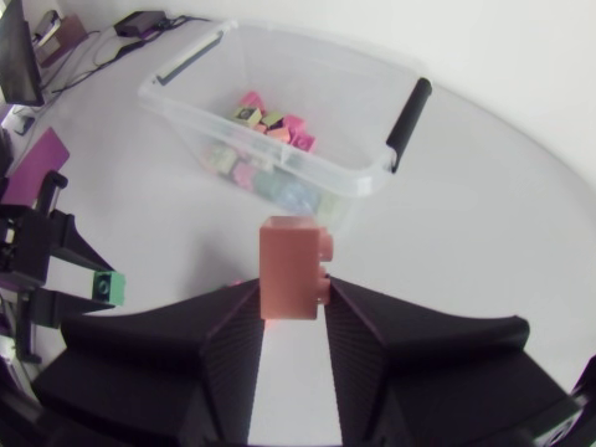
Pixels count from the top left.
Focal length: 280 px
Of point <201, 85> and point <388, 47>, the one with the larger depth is point <388, 47>.
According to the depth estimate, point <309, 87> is three hundred fifty millimetres from the camera.
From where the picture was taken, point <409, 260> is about three hundred thirty-seven millimetres away.
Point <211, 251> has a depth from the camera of three hundred sixty millimetres.
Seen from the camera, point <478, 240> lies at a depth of three hundred thirty-eight millimetres.
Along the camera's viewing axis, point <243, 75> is three hundred eighty-two millimetres out.
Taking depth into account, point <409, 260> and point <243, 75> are three hundred fifty-five millimetres apart.
